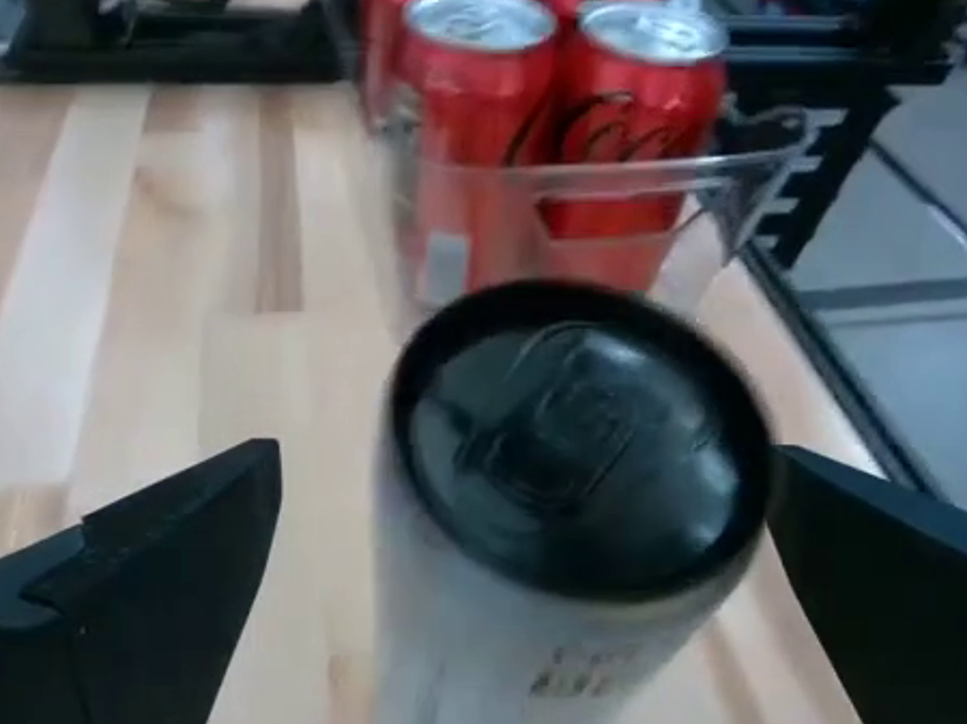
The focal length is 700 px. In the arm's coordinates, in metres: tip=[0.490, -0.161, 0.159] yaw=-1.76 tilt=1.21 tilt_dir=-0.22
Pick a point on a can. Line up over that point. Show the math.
Can: at (574, 469)
Going straight down, the gripper lands at: (526, 478)
Gap right in the image: about 0.005 m
Gap up in the image: about -0.007 m
Image right, in the arm's axes = (cos(yaw), sin(yaw)) = (cos(-1.76), sin(-1.76)) = (-0.188, -0.982)
Image up, in the arm's axes = (-sin(yaw), cos(yaw)) = (0.982, -0.188)
Move = gap right * image right + gap up * image up = 0.005 * (-0.188, -0.982) + (-0.007) * (0.982, -0.188) = (-0.008, -0.004) m
Goal = tip + move = (0.490, -0.161) + (-0.008, -0.004) = (0.482, -0.165) m
Length of the move = sqrt((-0.008)^2 + (-0.004)^2) = 0.009 m
Lined up to begin with (within 0.02 m)? 0.009 < 0.02, so yes
